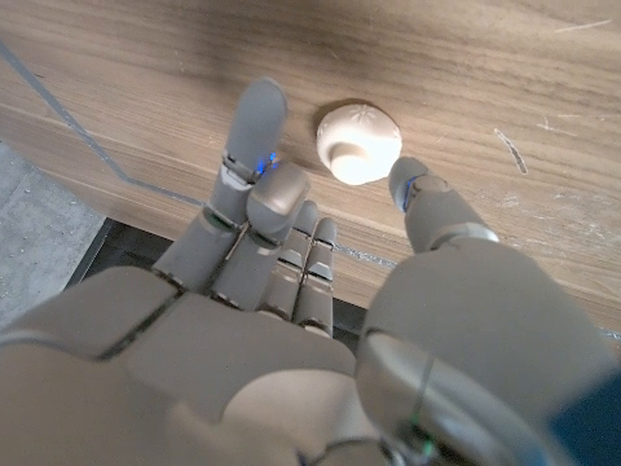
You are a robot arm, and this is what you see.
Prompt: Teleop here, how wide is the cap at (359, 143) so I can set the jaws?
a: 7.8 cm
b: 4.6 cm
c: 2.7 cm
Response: b

